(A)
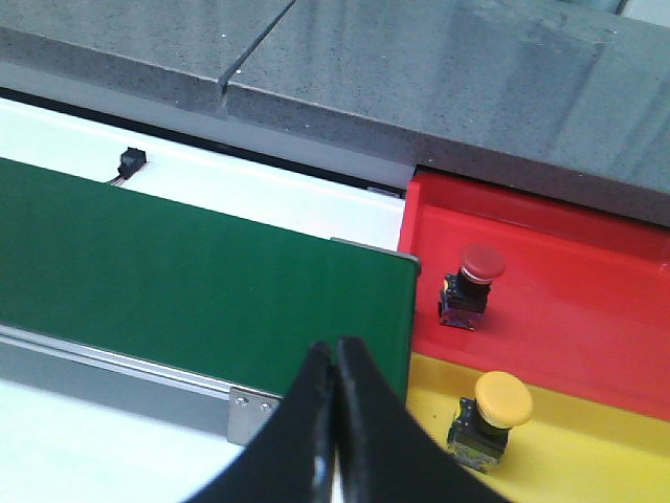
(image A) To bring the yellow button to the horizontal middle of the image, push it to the left.
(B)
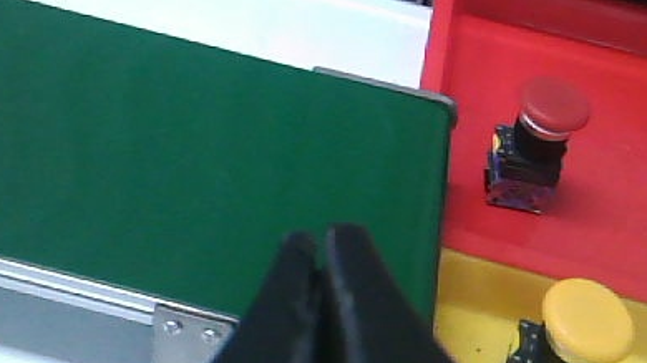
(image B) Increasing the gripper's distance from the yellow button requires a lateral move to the left.
